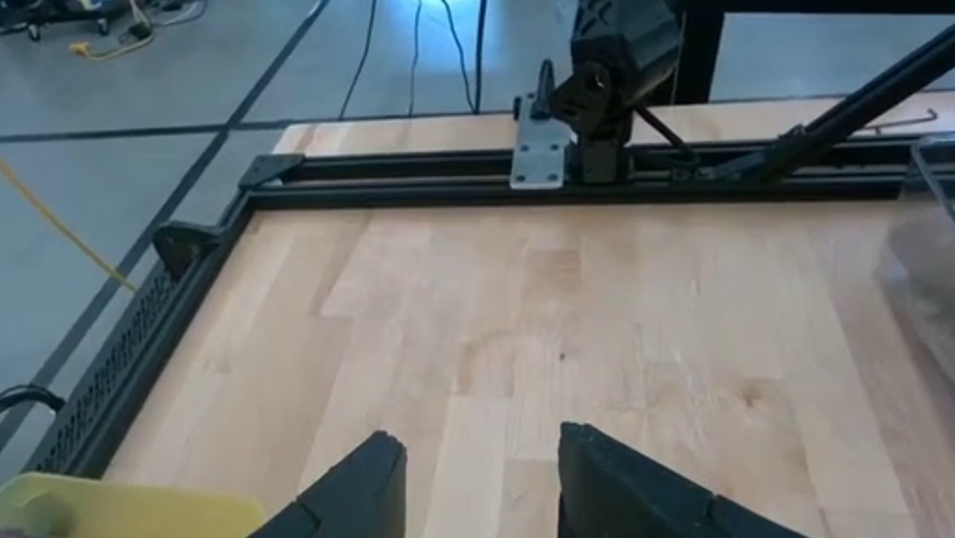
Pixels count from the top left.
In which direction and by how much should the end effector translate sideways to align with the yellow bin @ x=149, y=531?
0.180m left
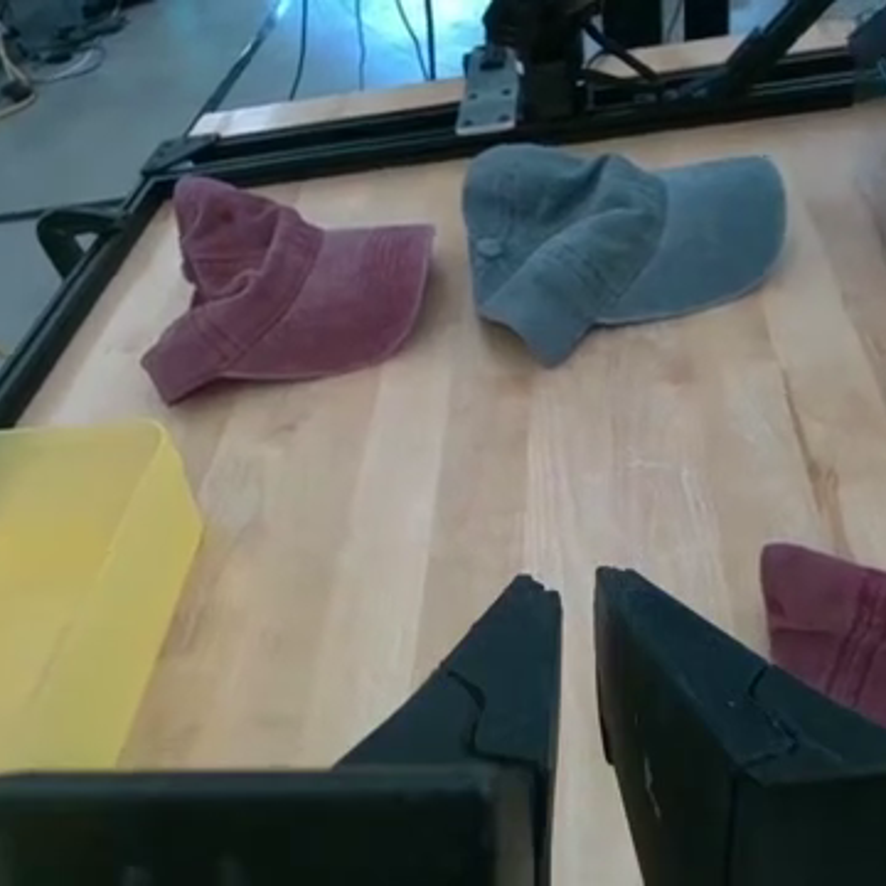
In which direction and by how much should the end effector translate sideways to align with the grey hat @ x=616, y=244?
0.061m right
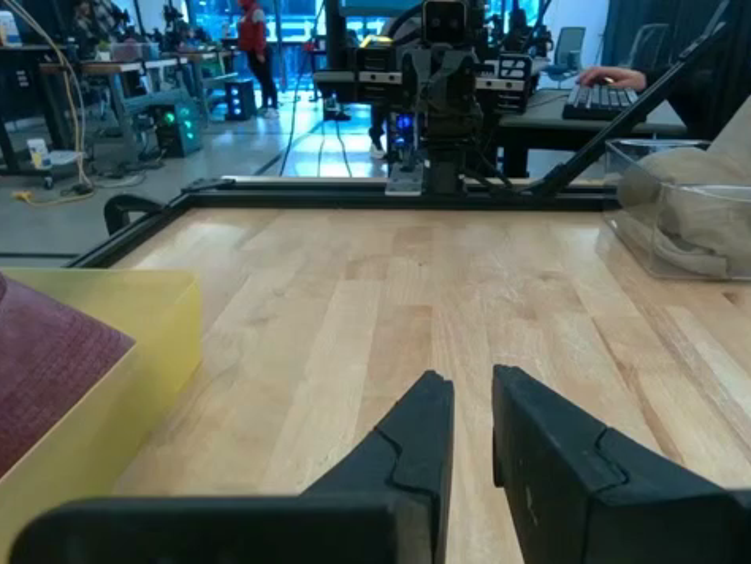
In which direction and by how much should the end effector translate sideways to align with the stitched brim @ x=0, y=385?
0.214m left
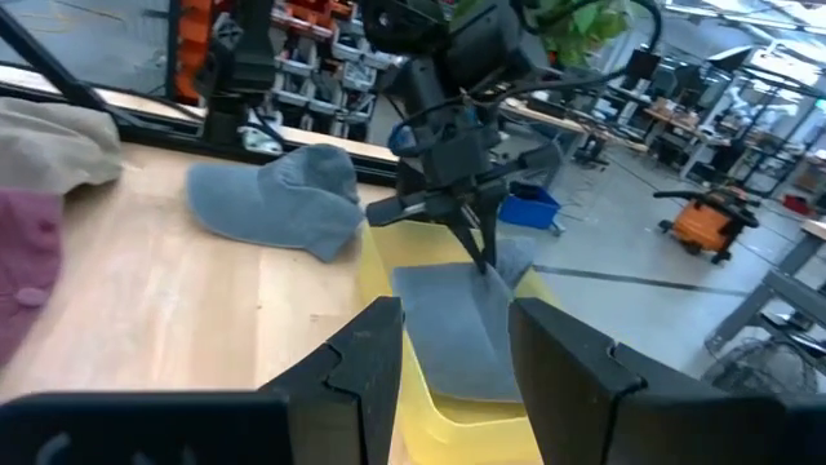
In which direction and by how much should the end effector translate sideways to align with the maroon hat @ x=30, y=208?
0.330m left
